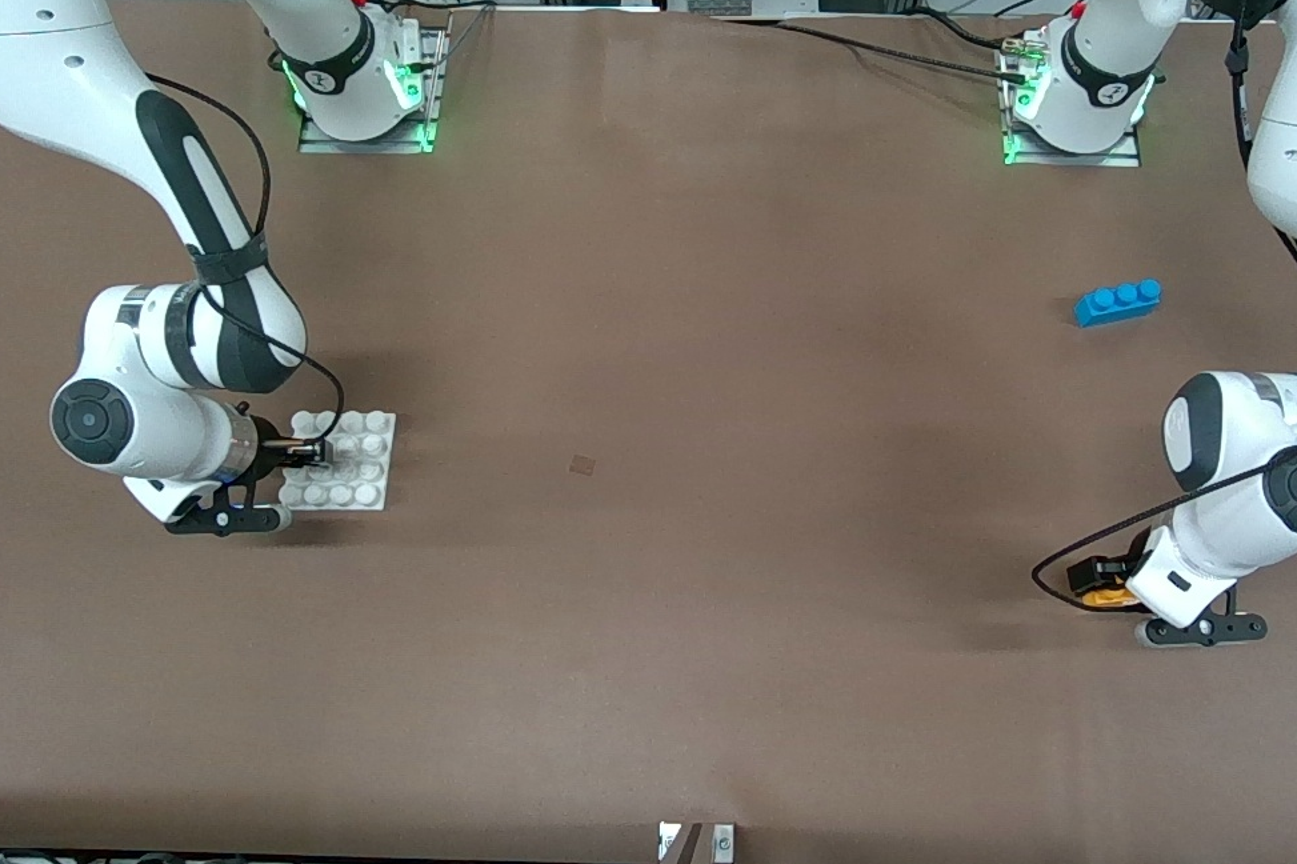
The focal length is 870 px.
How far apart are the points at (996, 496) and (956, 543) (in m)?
0.08
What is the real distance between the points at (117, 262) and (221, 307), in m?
0.63
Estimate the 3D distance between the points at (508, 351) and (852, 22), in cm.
73.8
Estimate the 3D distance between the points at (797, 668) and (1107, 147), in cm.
87.2
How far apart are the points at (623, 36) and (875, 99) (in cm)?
39.1
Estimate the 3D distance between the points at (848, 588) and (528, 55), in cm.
92.3
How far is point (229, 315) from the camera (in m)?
0.74
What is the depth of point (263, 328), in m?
0.76
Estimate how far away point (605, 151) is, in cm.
126.1
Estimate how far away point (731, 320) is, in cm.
118.1
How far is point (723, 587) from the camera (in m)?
1.06
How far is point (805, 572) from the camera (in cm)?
106.5
